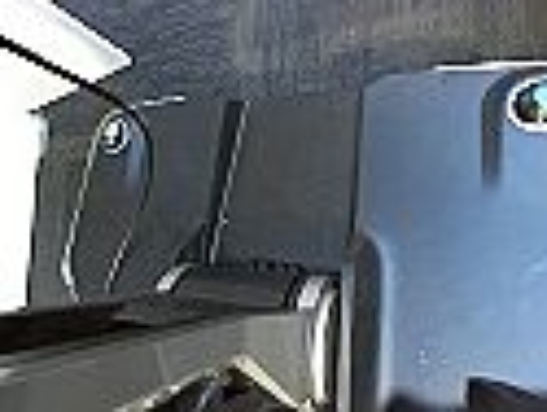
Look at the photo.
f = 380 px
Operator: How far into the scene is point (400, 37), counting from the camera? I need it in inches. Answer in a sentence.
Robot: The z-distance from the camera to point (400, 37) is 25.1 inches.
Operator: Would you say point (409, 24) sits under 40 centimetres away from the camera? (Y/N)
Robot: N
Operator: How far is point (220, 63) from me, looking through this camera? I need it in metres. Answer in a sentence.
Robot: The camera sees point (220, 63) at a depth of 0.769 metres.
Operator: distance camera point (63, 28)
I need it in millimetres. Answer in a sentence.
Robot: Seen from the camera, point (63, 28) lies at a depth of 702 millimetres.
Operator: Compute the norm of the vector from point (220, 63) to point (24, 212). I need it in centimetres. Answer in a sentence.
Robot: The segment joining point (220, 63) and point (24, 212) has a length of 62.3 centimetres.
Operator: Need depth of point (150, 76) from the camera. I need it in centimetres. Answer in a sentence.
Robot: The distance from the camera to point (150, 76) is 84.5 centimetres.
